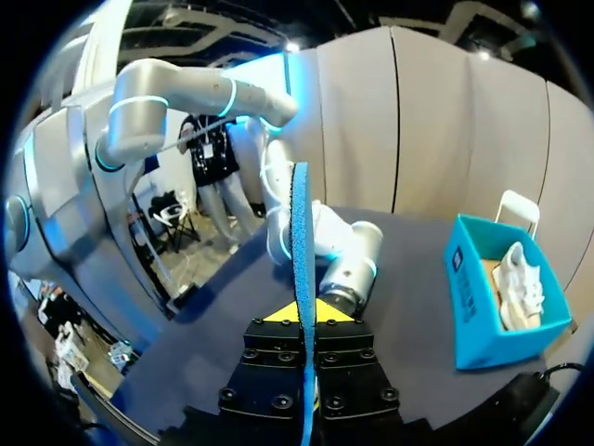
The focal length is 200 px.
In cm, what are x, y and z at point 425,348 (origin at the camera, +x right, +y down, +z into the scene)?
(22.8, 23.8, 28.2)

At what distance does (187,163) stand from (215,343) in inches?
116.00

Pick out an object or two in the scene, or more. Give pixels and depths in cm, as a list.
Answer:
- insole (302, 233): 8.5 cm

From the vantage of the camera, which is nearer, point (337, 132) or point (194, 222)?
point (337, 132)

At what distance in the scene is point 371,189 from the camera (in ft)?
5.043

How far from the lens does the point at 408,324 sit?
34.1cm

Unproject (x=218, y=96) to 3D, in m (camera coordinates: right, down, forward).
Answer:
(-0.191, -0.275, 0.305)

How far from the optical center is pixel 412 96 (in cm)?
99.2

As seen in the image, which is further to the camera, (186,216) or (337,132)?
(186,216)

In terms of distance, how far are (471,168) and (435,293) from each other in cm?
149.1

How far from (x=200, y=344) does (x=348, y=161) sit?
63.91 inches

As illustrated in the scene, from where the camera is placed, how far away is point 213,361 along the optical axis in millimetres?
290

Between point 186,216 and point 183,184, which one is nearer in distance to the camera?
point 186,216

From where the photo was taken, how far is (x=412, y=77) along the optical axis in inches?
35.86

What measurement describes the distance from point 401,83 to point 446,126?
0.482 m

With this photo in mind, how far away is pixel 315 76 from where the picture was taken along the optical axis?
143.2cm

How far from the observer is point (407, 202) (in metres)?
1.433

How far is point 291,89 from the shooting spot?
151.3cm
